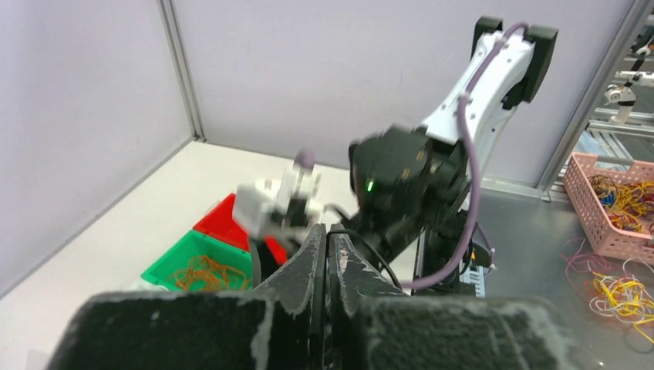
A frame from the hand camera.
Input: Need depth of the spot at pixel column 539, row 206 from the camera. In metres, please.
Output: 0.820 metres
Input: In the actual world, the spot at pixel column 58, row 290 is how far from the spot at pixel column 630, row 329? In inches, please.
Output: 40.0 inches
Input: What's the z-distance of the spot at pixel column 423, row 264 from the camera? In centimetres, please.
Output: 66.5 centimetres
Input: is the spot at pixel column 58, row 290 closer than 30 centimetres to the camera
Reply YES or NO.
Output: NO
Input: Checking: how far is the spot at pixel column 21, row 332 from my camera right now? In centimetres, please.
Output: 54.5 centimetres
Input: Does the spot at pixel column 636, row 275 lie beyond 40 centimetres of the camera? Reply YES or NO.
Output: YES
